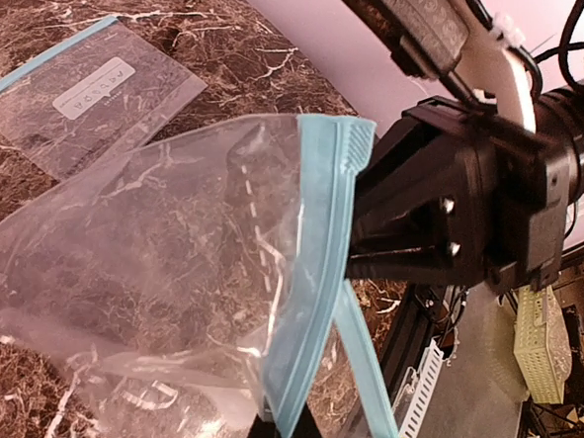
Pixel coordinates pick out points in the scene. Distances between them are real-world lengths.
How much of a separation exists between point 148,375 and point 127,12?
46.3 centimetres

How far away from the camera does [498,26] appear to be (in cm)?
8.8

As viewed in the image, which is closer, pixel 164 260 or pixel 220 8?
pixel 164 260

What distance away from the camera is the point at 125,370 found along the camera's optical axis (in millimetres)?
226

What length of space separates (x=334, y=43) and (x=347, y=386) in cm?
59.5

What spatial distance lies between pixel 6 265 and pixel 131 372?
0.133m

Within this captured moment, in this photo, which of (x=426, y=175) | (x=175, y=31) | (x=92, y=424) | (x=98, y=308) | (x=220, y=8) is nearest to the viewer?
(x=426, y=175)

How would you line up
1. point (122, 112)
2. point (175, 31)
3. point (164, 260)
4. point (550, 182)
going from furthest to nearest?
point (175, 31)
point (122, 112)
point (164, 260)
point (550, 182)

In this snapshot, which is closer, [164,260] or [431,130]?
[431,130]

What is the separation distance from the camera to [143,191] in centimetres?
29.8

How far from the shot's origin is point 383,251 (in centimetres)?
14.7

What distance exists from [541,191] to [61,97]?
0.390 m

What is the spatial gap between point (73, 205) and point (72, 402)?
16.5 cm

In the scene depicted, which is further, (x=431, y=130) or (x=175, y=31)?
(x=175, y=31)

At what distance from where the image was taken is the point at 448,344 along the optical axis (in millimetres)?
482

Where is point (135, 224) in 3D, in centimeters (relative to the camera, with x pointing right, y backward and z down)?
(-13.9, -28.1, 0.5)

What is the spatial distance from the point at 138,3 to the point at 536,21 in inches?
25.48

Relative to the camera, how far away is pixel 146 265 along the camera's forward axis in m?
0.272

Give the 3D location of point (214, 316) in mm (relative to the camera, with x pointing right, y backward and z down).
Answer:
(-68, -288, 87)

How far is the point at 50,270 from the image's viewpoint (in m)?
0.221

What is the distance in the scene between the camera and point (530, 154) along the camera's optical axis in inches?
3.73

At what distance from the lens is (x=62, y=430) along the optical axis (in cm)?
17.5

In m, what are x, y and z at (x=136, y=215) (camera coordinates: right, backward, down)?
(-0.140, -0.285, -0.004)
